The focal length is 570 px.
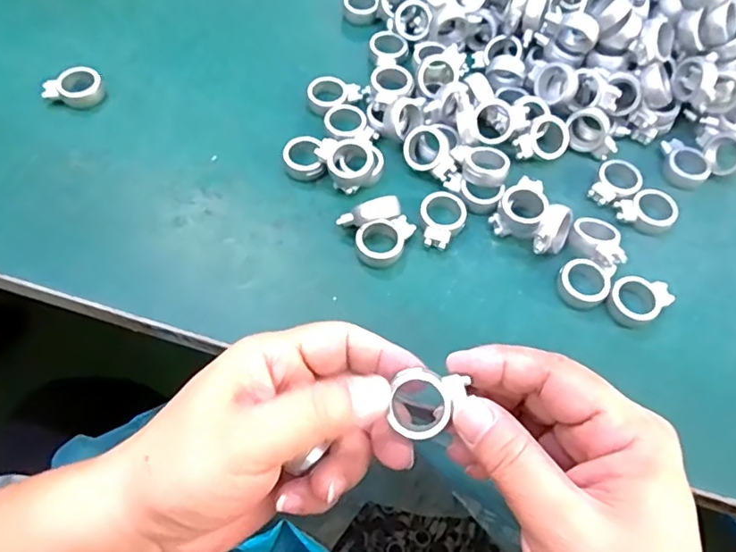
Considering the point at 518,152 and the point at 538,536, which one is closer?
the point at 538,536

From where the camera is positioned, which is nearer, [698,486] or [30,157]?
[698,486]

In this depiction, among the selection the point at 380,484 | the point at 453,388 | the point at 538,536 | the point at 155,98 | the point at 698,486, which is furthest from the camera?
the point at 380,484

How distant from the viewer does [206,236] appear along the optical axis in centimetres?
31.3

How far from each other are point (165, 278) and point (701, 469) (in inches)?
11.00

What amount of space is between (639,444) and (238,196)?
0.24 m

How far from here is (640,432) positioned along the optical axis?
18.8cm

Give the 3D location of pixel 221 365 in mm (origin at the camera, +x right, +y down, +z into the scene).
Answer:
(-57, 35, 223)

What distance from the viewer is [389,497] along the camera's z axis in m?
0.63

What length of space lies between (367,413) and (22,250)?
0.714ft

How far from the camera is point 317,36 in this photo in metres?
0.40

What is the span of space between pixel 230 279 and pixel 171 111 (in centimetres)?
12.4

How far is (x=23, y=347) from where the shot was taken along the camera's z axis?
102.7 centimetres

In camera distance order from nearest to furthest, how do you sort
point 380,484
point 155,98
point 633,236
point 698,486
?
point 698,486, point 633,236, point 155,98, point 380,484

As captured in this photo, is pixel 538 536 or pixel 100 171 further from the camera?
pixel 100 171

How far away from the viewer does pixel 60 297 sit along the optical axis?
0.29 m

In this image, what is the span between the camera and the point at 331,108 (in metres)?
0.35

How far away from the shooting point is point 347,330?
237 mm

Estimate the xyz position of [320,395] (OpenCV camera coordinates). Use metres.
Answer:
(-0.017, 0.042, 0.204)

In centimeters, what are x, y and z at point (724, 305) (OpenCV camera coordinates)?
(19.3, 1.6, 30.3)

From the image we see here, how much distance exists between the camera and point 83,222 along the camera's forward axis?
31.7cm

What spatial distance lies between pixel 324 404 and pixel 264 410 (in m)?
0.02

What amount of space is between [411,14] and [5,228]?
0.29 metres
